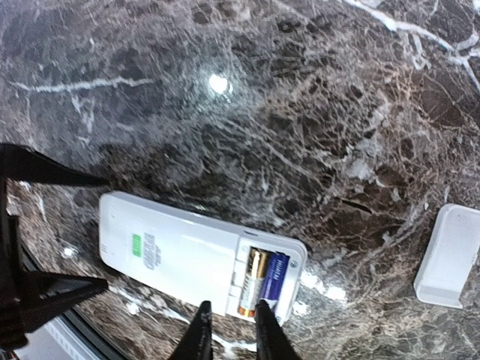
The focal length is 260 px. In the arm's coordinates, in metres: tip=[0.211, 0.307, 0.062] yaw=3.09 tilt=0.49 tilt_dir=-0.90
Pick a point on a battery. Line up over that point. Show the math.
Battery: pixel (257, 265)
Spot straight below the gripper: (257, 273)
Offset right in the image ≈ 0.000 m
Offset up in the image ≈ 0.004 m
Image right, in the arm's axes = (cos(yaw), sin(yaw)) = (cos(3.09), sin(3.09)) = (-0.999, 0.052)
Image up, in the arm's axes = (-sin(yaw), cos(yaw)) = (-0.052, -0.999)
Move = offset right × image right + offset up × image up = 0.000 × (-0.999, 0.052) + 0.004 × (-0.052, -0.999) = (0.000, -0.004) m
Goal = tip + move = (0.211, 0.307) + (0.000, -0.004) = (0.211, 0.303) m
Distance to move = √(0.000² + (-0.004)²) = 0.004 m
Lined up before the move (within 0.02 m)? 0.004 < 0.02, so yes
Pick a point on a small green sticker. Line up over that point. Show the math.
Small green sticker: pixel (137, 240)
Spot straight below the gripper: (257, 273)
Offset right in the image ≈ -0.077 m
Offset up in the image ≈ 0.010 m
Image right, in the arm's axes = (cos(yaw), sin(yaw)) = (cos(3.09), sin(3.09)) = (-0.999, 0.052)
Image up, in the arm's axes = (-sin(yaw), cos(yaw)) = (-0.052, -0.999)
Move = offset right × image right + offset up × image up = -0.077 × (-0.999, 0.052) + 0.010 × (-0.052, -0.999) = (0.076, -0.014) m
Goal = tip + move = (0.211, 0.307) + (0.076, -0.014) = (0.287, 0.293) m
Distance to move = √(0.076² + (-0.014)²) = 0.077 m
Lined up before the move (within 0.02 m)? 0.077 ≥ 0.02, so no
